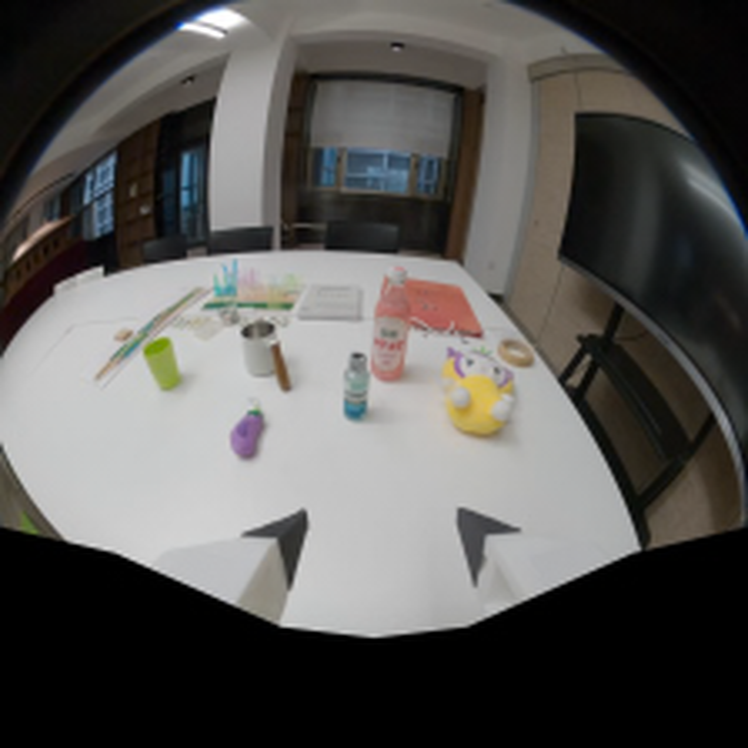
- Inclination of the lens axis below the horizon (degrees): 37 deg
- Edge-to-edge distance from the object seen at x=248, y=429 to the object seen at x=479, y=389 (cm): 29.4 centimetres
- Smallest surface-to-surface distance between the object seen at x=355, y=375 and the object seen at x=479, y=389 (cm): 12.2 centimetres
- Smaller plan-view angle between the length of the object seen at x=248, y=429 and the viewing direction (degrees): 4 deg
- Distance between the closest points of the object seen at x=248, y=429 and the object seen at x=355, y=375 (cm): 13.6 centimetres
